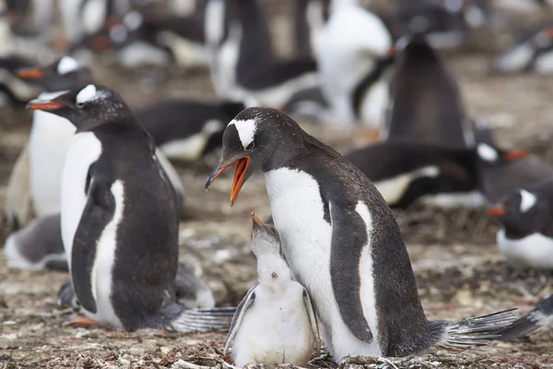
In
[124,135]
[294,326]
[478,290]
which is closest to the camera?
[294,326]

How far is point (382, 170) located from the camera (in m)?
13.1

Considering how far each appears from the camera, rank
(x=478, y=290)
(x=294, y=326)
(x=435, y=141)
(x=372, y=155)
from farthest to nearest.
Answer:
1. (x=435, y=141)
2. (x=372, y=155)
3. (x=478, y=290)
4. (x=294, y=326)

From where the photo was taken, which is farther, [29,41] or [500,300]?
[29,41]

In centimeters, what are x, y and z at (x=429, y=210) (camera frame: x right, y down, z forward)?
(105, 18, 1398)

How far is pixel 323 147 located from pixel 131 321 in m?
1.56

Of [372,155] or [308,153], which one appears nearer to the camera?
[308,153]

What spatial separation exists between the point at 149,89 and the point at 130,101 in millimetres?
1411

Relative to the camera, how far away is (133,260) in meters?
8.85

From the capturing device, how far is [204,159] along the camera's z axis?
1761 centimetres

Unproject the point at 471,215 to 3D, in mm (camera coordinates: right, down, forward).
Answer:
(1337, 212, 13922)

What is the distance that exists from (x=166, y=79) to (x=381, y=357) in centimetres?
1962

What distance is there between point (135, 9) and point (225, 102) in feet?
57.0

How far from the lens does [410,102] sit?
16.1 m

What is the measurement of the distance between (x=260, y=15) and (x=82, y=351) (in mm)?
15100

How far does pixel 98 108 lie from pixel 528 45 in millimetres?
16205

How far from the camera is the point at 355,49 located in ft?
61.3

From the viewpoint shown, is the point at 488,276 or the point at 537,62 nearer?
the point at 488,276

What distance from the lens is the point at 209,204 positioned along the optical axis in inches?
608

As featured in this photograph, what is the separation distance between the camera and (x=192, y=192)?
1611 cm

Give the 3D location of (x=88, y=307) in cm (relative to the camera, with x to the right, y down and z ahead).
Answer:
(-83, 54, 894)

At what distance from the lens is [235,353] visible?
7.41m

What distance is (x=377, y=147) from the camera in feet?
44.2
